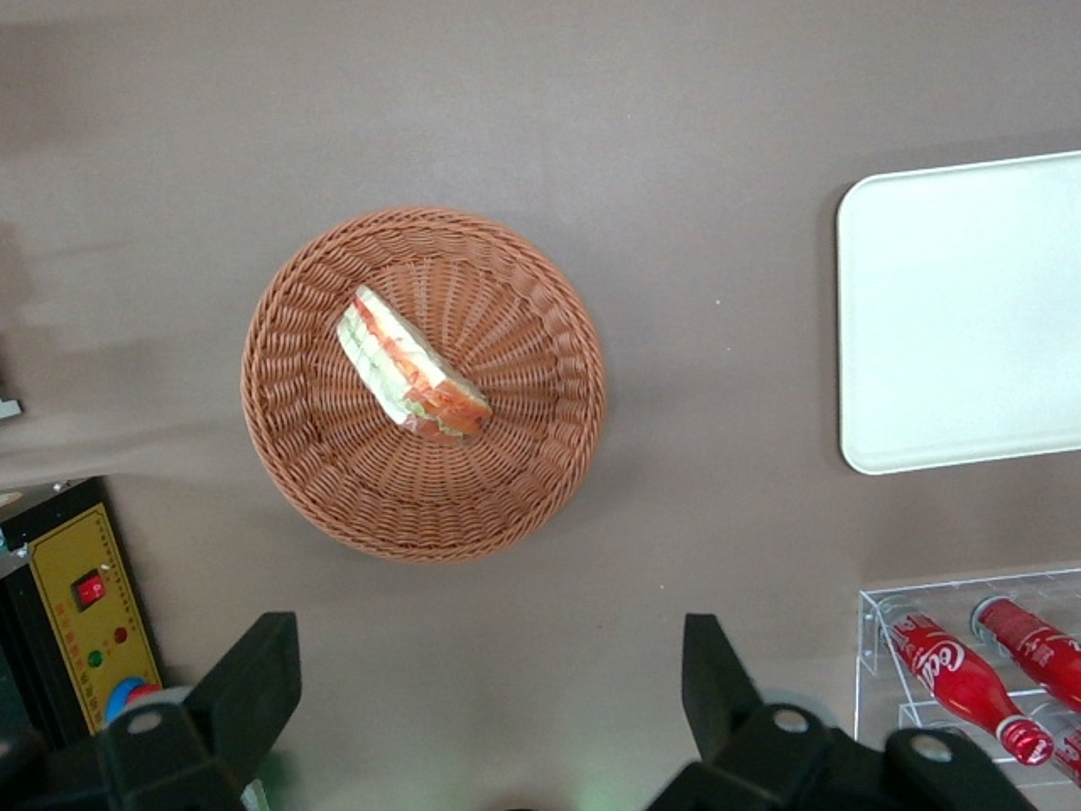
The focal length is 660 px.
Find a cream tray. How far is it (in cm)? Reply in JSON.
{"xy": [963, 313], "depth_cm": 57.6}
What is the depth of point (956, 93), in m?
0.54
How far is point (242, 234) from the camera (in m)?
0.55
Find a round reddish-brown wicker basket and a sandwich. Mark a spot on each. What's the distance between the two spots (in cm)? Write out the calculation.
Round reddish-brown wicker basket: at (526, 457), depth ≈ 58.2 cm
Sandwich: at (411, 369), depth ≈ 46.1 cm
Gap in the image plane ≈ 10.4 cm
Depth gap = 58.2 - 46.1 = 12.1 cm
Distance = √(gap in the image plane² + depth gap²) = √(10.4² + 12.1²) = 16.0 cm
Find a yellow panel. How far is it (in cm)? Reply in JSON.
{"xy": [76, 617], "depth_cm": 53.2}
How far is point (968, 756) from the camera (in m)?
0.09
